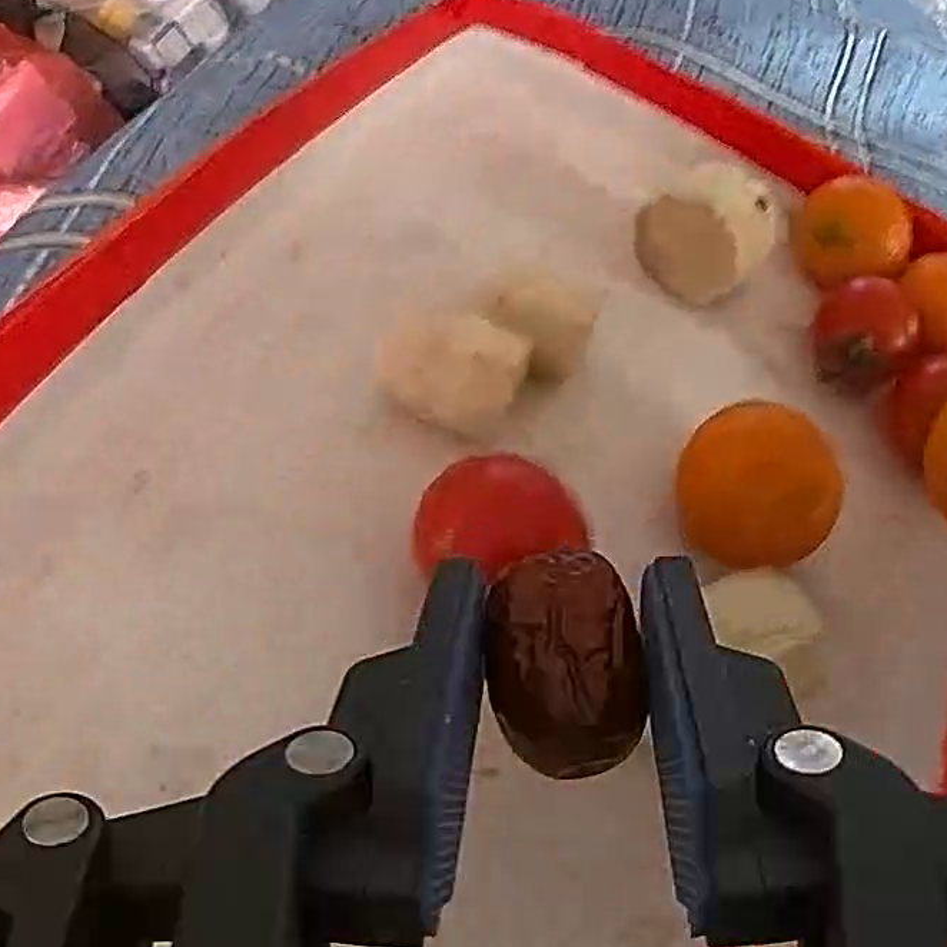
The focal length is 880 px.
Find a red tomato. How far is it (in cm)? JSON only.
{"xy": [488, 512], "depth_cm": 14.9}
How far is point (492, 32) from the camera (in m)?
0.278
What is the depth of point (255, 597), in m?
0.151
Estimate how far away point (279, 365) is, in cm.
18.5
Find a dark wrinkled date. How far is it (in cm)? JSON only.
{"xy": [568, 685], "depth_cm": 10.6}
